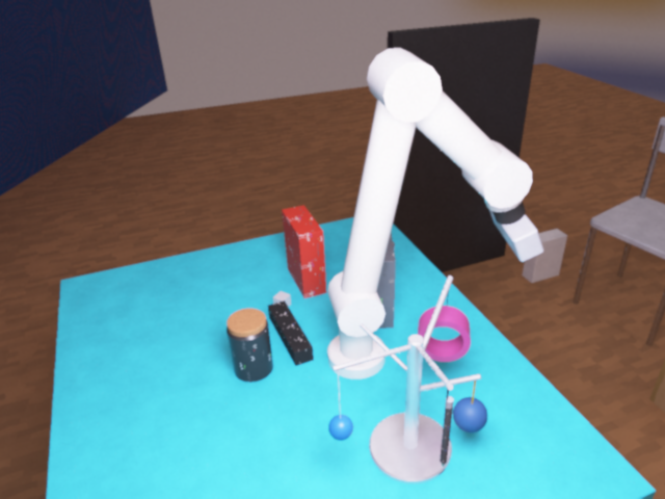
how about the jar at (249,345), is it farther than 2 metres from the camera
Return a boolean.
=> false
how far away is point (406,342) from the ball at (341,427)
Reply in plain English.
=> The vector from the ball at (341,427) to point (406,342) has a length of 0.4 metres.
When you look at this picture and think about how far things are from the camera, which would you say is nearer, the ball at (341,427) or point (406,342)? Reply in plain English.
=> Out of the ball at (341,427) and point (406,342), closest to the camera is the ball at (341,427).
